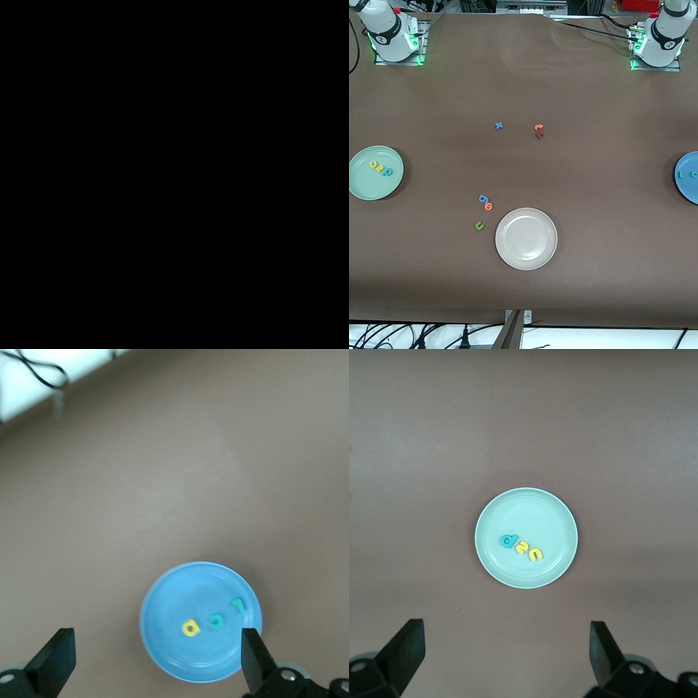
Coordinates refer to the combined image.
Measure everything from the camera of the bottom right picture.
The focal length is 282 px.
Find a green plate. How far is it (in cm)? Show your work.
Location: (533, 513)
Opposite edges: (474, 538), (577, 538)
Apparent size = 577 - 474 = 103 px
Actual size ≈ 19.9 cm
Depth = focal length * actual size / apparent size = 282 * 19.9 / 103 = 54.5 cm
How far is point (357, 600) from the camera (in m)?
0.59
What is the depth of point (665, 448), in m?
0.54
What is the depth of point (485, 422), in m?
0.54
